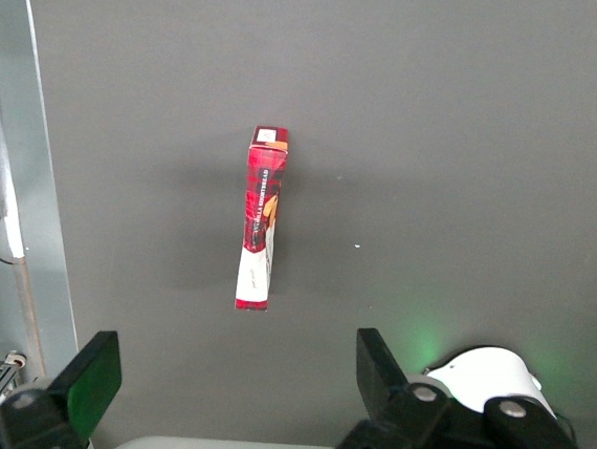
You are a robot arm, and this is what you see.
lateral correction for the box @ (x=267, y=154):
Right
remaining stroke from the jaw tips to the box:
284mm
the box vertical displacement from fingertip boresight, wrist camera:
57mm up
